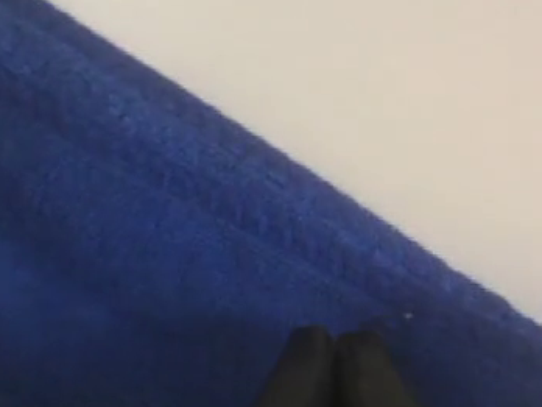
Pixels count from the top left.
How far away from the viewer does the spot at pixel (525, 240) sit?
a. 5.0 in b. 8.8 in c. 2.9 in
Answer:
a
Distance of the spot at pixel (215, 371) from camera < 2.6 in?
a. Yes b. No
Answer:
b
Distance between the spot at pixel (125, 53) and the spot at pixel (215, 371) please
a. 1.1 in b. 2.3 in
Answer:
b
